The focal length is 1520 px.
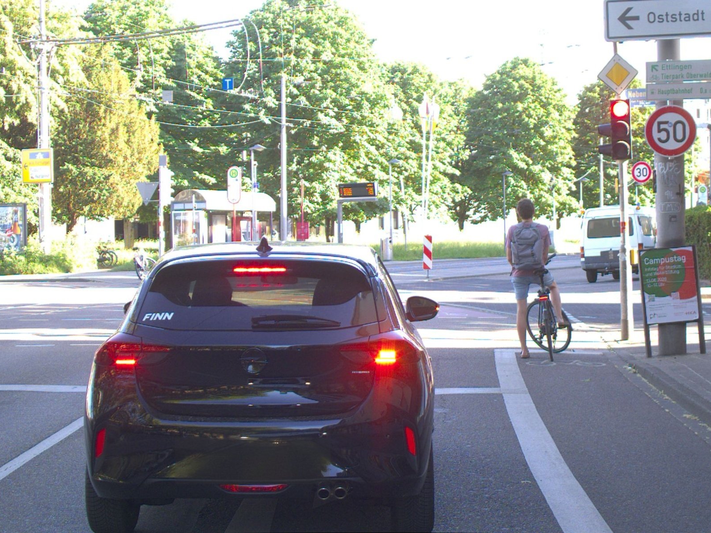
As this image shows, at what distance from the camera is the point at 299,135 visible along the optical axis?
77566 millimetres

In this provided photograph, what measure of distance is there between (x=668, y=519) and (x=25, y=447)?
188 inches

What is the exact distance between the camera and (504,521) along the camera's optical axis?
8.04m

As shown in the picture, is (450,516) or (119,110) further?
(119,110)

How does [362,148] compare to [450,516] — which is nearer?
[450,516]

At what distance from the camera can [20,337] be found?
21.1m

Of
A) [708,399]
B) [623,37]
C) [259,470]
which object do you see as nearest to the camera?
[259,470]

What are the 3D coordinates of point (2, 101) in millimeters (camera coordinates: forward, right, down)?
(57941, -13441, -6242)

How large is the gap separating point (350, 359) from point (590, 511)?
206 centimetres

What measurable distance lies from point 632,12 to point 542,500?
1000cm

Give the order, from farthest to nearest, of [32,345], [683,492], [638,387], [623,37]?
[32,345], [623,37], [638,387], [683,492]

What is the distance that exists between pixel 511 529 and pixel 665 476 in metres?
1.96

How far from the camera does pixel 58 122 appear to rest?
183ft

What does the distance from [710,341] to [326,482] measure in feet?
46.3

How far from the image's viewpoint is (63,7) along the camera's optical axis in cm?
6111

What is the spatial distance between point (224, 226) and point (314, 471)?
55646 millimetres

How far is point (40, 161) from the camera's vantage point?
5602 cm

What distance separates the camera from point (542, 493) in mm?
8915

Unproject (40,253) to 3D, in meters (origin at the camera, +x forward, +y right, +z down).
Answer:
(55.80, -11.55, -0.46)

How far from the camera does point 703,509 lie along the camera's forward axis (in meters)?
8.34

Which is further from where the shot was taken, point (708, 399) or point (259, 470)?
point (708, 399)

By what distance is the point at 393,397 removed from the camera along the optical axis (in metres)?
7.00

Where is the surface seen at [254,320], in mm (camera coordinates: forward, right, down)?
(7107, -472, 252)
